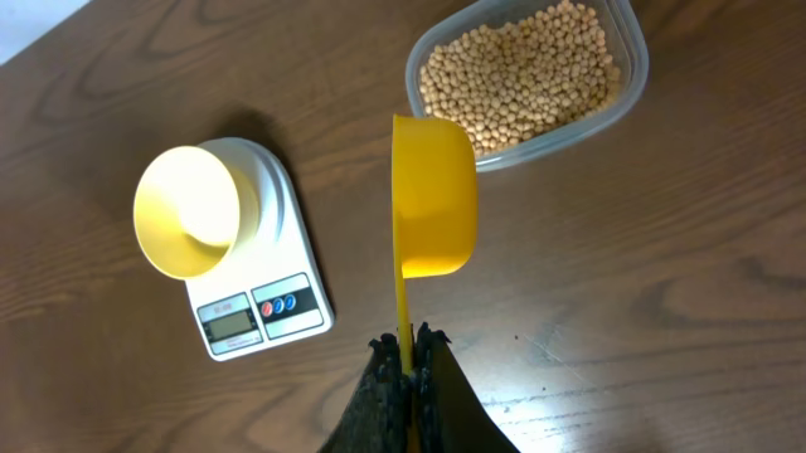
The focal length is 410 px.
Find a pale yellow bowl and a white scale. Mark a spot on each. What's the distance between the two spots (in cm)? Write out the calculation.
Pale yellow bowl: pixel (194, 199), depth ≈ 40.6 cm
White scale: pixel (258, 300), depth ≈ 41.3 cm
Difference in the image plane ≈ 11.9 cm
Depth difference = 41.3 - 40.6 = 0.7 cm
Total distance = √(difference in the image plane² + depth difference²) = √(11.9² + 0.7²) = 11.9 cm
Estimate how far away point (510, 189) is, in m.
0.361
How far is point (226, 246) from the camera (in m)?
0.402
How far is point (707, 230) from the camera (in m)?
0.316
